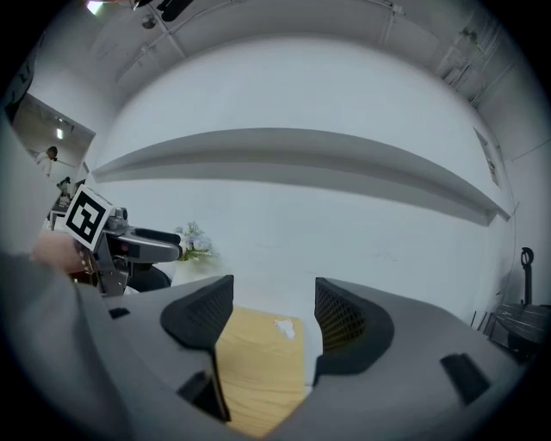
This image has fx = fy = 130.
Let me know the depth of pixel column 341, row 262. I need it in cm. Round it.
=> 49
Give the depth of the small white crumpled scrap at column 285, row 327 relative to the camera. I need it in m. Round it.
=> 0.39
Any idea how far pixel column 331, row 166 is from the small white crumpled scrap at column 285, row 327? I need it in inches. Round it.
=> 27
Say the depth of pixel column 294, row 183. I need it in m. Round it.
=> 0.56
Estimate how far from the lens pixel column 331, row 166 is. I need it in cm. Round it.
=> 55
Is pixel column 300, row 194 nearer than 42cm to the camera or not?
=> no
